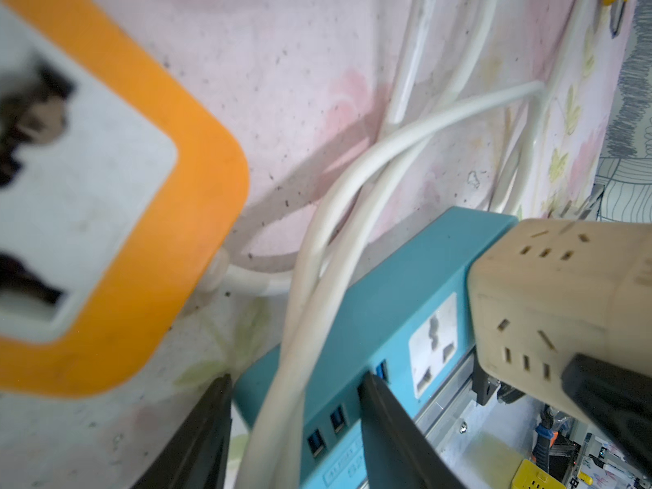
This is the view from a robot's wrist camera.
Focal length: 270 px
Tell me how far into the scene the blue strip located at (x=384, y=305) sits, measured from the camera. Reply in plain English. -> Relative to the camera, the blue strip located at (x=384, y=305) sits at a depth of 11.4 centimeters.
From the camera's point of view, is the spot at pixel (x=319, y=118) or the spot at pixel (x=451, y=325) farther away? Reply in plain English. -> From the camera's viewpoint, the farther of the spot at pixel (x=451, y=325) and the spot at pixel (x=319, y=118) is the spot at pixel (x=451, y=325).
Report the depth value at the spot at pixel (x=304, y=175). Reply in plain English. -> The spot at pixel (x=304, y=175) lies at roughly 9.6 centimeters from the camera.
Work out how far the spot at pixel (x=254, y=185) is from the camera's viewpoint. Reply in plain English. -> Seen from the camera, the spot at pixel (x=254, y=185) lies at a depth of 8.4 centimeters.
Depth to the spot at pixel (x=253, y=357), please. Reply in plain English. -> The z-distance from the camera to the spot at pixel (x=253, y=357) is 10.1 centimeters.
The spot at pixel (x=608, y=180) — depth? Reply in plain English. -> The spot at pixel (x=608, y=180) has a depth from the camera of 48.1 centimeters.
